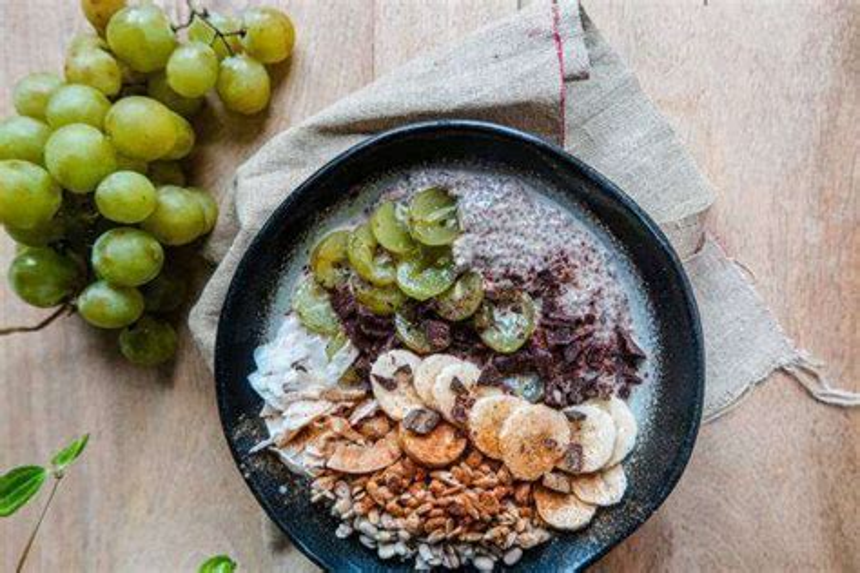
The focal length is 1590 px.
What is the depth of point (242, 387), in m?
0.612
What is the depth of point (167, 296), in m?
0.619
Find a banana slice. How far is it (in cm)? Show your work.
Position in the image: (534, 441)
Opposite edges: (514, 475), (552, 408)
Size in the image = sqrt((552 - 514)**2 + (475 - 408)**2) = 77 px
True size ~ 2.9 cm
Depth = focal length * true size / size in the image = 1590 * 2.9 / 77 = 59.9 cm
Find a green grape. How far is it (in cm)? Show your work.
Position in the image: (78, 156)
Opposite edges: (48, 142), (111, 173)
Size in the image = sqrt((111 - 48)**2 + (173 - 142)**2) = 70 px
True size ~ 2.5 cm
Depth = focal length * true size / size in the image = 1590 * 2.5 / 70 = 56.8 cm
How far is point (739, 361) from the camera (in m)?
0.623
